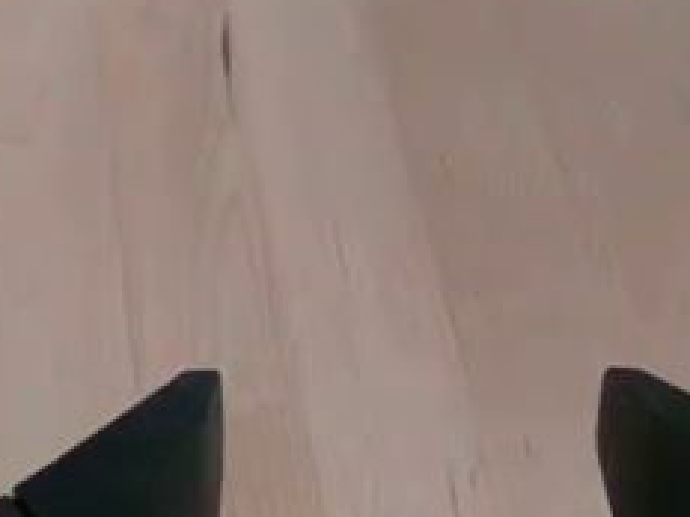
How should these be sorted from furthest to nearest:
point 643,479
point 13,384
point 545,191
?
point 545,191
point 13,384
point 643,479

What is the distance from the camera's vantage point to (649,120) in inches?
12.48

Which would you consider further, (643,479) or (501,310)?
(501,310)

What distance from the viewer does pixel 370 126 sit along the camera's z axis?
0.315m

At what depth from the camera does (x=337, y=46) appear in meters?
0.326

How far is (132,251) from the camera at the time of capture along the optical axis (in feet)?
0.972

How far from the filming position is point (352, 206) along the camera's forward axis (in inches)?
11.94

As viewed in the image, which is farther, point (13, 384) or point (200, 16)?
point (200, 16)

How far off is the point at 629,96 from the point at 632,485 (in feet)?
0.800

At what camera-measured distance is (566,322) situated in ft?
0.949

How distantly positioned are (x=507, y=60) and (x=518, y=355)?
103 millimetres

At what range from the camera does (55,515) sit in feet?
0.226

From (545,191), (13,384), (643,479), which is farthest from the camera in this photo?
(545,191)

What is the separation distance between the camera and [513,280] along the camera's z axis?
294 millimetres

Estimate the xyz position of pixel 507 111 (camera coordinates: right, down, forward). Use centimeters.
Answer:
(5.3, -4.8, 31.7)

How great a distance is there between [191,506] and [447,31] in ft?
0.875

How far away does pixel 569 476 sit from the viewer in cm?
27.2

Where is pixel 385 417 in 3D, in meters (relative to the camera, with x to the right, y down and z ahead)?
(0.011, 0.045, 0.277)

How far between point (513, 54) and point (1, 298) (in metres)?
0.183

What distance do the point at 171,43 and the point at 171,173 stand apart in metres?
0.050

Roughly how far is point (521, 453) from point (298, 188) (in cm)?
10.5

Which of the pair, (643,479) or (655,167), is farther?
(655,167)

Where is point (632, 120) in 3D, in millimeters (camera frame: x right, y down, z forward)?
(94, -45, 317)
